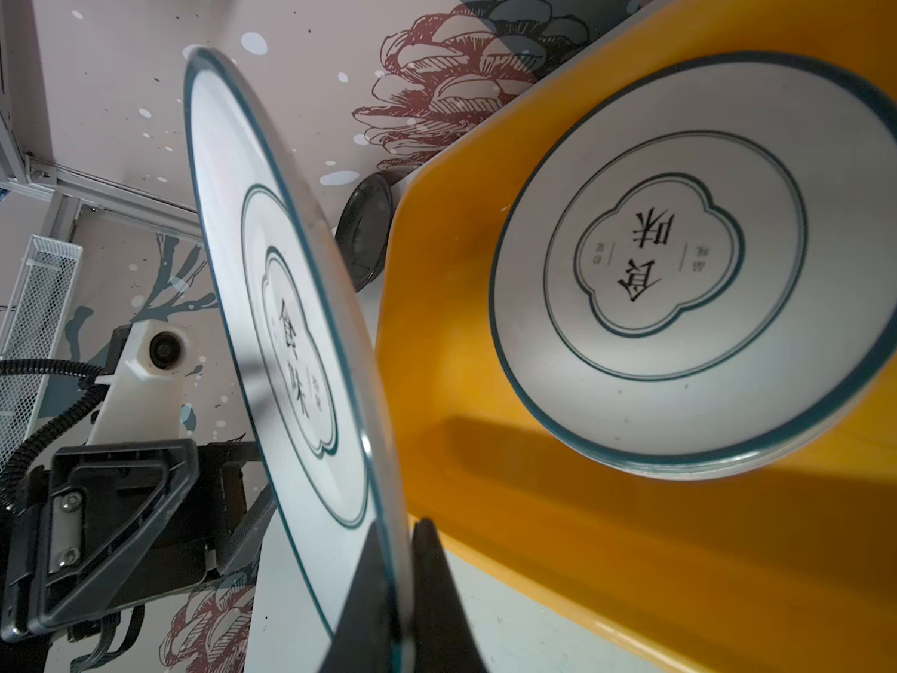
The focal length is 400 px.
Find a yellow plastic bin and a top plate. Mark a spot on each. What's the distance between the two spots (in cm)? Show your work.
Yellow plastic bin: pixel (808, 564), depth ≈ 16.3 cm
Top plate: pixel (716, 253), depth ≈ 18.1 cm
Difference across the image ≈ 12.3 cm
Depth difference = 18.1 - 16.3 = 1.8 cm
Distance = √(difference across the image² + depth difference²) = √(12.3² + 1.8²) = 12.4 cm
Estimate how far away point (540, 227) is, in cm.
26.1
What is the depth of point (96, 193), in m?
0.604
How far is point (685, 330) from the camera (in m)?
0.184
